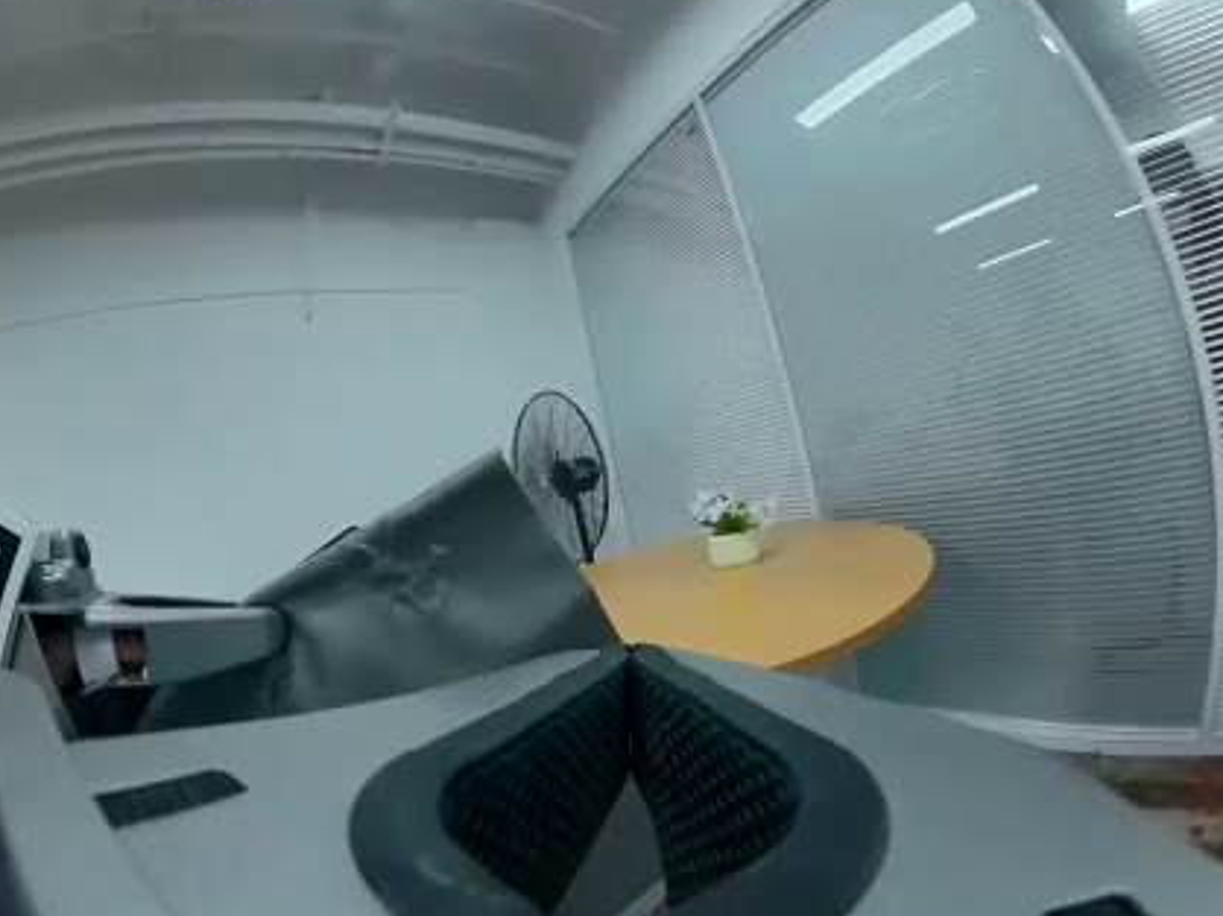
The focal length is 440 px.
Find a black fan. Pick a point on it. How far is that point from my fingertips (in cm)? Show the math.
Where the fingertips would meet: at (606, 637), depth: about 10.7 cm
Black fan: at (560, 466), depth: about 191.8 cm
Forward = object depth - fingertip depth = 191.8 - 10.7 = 181.1 cm
Right of the fingertips: about -31.5 cm
Down from the fingertips: about 10.8 cm
Total distance = sqrt(forward^2 + right^2 + down^2) = sqrt(181.1^2 + (-31.5)^2 + 10.8^2) = 184.1 cm
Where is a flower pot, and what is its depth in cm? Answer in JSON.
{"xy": [735, 548], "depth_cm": 99.8}
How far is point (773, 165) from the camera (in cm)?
131.9
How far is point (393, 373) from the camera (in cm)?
195.1
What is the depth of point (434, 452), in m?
2.00
